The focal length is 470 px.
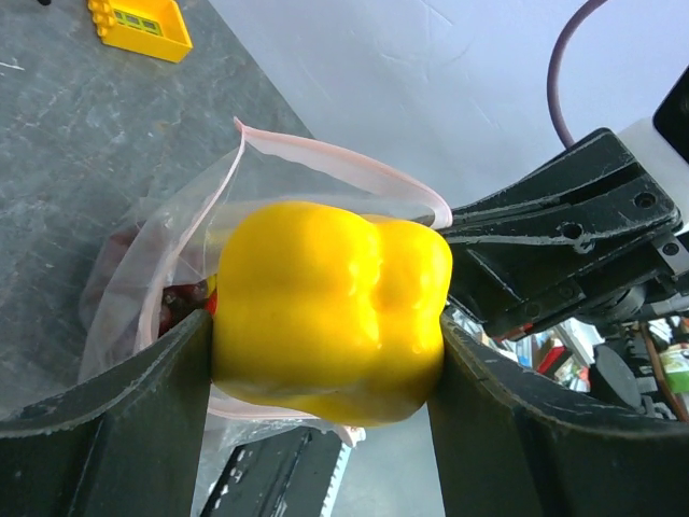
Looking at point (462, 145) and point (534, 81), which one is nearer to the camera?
point (534, 81)

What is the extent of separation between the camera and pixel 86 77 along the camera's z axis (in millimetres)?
446

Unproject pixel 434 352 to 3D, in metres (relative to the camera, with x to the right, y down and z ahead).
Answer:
(0.022, 0.024, 0.118)

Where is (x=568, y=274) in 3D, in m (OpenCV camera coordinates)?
(0.105, 0.007, 0.223)

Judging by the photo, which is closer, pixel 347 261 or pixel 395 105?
pixel 347 261

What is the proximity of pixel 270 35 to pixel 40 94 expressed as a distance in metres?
0.39

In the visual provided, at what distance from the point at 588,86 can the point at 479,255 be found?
53.2cm

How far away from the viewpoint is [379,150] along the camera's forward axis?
763 millimetres

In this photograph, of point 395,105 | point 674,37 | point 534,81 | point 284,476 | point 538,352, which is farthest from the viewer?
point 538,352

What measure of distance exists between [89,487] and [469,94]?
0.70 m

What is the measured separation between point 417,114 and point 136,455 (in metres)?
0.70

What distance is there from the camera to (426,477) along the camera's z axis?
62.6 cm

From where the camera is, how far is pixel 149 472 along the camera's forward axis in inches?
3.34

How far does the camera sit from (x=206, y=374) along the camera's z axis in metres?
0.12

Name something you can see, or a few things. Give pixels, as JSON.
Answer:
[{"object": "bag", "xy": [183, 302]}]

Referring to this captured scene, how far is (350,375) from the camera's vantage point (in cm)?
10.2

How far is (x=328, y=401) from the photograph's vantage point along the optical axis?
0.11 meters

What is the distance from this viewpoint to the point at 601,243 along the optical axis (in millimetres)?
216
